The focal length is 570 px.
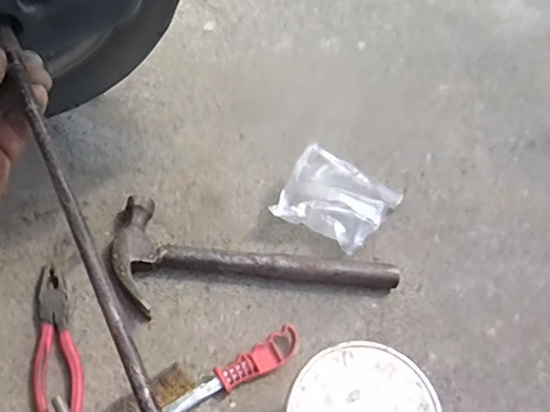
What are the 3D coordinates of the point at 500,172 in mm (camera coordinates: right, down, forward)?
(293, -43, 755)

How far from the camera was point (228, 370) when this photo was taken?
567mm

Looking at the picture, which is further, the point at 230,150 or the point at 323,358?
the point at 230,150

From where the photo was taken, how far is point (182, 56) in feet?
2.64

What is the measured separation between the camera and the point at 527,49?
34.47 inches

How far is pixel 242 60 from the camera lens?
0.81 meters

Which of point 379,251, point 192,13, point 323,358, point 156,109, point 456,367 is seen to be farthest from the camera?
point 192,13

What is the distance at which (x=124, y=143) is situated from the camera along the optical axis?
71.7cm

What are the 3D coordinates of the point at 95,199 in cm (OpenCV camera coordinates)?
(-21.6, -0.8, 67.4)

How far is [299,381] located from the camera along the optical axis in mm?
449

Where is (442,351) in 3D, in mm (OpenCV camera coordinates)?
(178, 155, 614)

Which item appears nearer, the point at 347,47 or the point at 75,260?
the point at 75,260

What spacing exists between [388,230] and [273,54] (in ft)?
1.03

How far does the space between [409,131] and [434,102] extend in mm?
71

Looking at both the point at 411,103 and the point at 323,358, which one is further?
the point at 411,103

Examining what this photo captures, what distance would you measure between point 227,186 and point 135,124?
5.96 inches

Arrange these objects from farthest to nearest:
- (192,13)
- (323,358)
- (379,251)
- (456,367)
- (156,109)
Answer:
1. (192,13)
2. (156,109)
3. (379,251)
4. (456,367)
5. (323,358)

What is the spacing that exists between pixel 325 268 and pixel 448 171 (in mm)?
237

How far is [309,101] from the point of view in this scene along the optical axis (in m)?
0.79

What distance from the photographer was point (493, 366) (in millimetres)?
609

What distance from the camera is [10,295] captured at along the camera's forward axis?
59.5 centimetres

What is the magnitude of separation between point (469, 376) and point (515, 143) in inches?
13.32

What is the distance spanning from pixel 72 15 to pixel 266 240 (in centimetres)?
35.0
